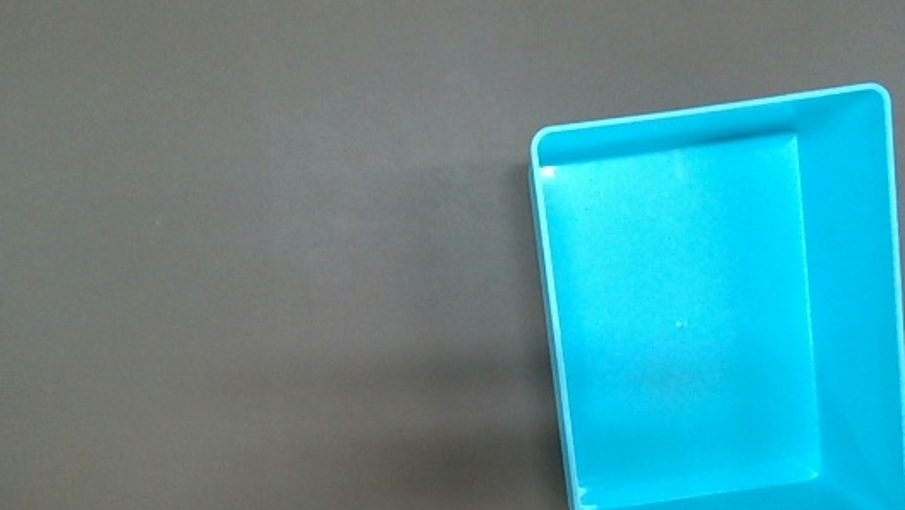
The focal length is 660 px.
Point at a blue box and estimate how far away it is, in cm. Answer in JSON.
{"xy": [719, 259], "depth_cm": 54.5}
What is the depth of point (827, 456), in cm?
55.4
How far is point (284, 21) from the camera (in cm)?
52.6
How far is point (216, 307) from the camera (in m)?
0.55
